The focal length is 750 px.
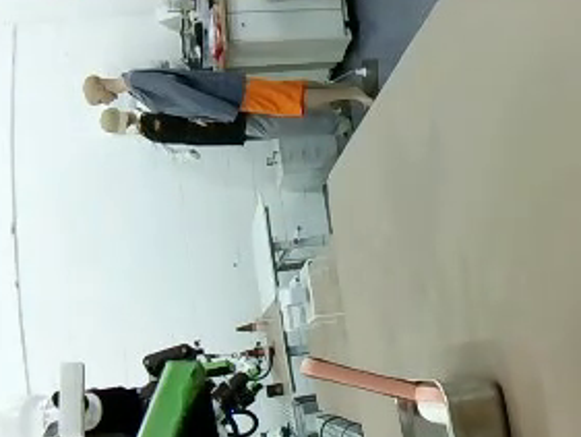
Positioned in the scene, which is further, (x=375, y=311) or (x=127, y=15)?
(x=127, y=15)

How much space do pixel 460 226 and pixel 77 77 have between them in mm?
5460

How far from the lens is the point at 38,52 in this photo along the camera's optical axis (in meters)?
5.697

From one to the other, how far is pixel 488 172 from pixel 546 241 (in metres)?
0.113

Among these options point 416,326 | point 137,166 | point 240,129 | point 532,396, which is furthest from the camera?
point 137,166

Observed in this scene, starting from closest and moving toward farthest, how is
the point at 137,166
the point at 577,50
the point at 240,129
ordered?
the point at 577,50 < the point at 240,129 < the point at 137,166

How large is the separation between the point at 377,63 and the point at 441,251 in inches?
143.70

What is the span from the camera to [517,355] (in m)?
0.592

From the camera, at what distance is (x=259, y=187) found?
5.797 metres

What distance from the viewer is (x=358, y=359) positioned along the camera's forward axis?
48.04 inches

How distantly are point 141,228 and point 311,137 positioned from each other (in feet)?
4.683

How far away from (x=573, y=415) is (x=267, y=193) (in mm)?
5223

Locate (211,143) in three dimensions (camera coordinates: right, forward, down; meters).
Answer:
(-0.559, 5.247, -0.515)

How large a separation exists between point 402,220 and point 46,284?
4.820m

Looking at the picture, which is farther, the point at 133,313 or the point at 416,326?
the point at 133,313

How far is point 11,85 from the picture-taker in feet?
18.320

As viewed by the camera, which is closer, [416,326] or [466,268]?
[466,268]

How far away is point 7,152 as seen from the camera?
17.887 ft

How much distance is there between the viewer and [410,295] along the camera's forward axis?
88.3cm

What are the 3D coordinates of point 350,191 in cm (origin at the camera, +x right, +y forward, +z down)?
(9.1, 114.8, -4.1)

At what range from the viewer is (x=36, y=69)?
222.58 inches

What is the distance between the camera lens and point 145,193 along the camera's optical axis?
560.0 centimetres

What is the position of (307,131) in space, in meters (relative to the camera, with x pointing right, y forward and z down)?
(0.112, 5.372, -0.621)
